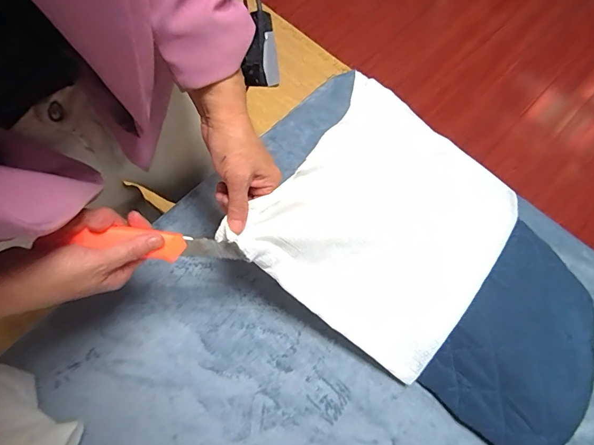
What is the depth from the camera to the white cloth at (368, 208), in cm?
51.0
